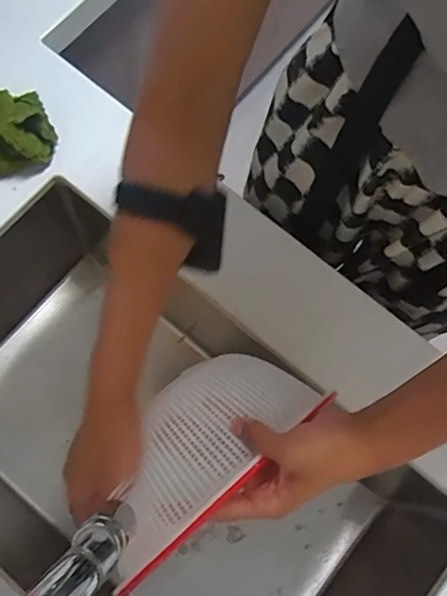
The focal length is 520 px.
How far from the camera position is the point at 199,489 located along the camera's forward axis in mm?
374

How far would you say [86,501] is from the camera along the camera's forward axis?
0.381 m

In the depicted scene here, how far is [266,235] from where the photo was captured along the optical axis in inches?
25.52

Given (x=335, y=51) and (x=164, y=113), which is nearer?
(x=164, y=113)

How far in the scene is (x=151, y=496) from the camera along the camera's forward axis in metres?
0.382

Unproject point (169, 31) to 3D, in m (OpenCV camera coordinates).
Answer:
(-0.032, -0.153, 0.306)

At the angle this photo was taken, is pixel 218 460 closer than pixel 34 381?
Yes

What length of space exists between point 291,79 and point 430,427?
14.81 inches

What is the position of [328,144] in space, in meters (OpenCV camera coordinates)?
(0.104, -0.152, 0.536)

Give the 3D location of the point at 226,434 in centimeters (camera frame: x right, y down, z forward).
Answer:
(0.2, 10.6, 39.5)

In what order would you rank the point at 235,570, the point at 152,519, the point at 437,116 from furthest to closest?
the point at 235,570
the point at 437,116
the point at 152,519

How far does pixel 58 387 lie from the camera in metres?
0.858

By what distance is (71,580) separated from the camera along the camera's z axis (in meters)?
0.227

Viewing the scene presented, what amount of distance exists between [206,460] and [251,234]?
13.13 inches

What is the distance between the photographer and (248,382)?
0.439 meters

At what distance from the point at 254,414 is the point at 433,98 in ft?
0.911

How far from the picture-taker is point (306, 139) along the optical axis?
557 mm

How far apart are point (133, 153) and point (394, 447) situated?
0.278 meters

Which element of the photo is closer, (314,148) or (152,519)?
(152,519)

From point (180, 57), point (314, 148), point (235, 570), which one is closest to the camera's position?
point (180, 57)

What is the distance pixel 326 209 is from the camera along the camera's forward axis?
2.010 ft

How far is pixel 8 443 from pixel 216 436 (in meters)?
0.530

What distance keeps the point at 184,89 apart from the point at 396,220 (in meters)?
0.331
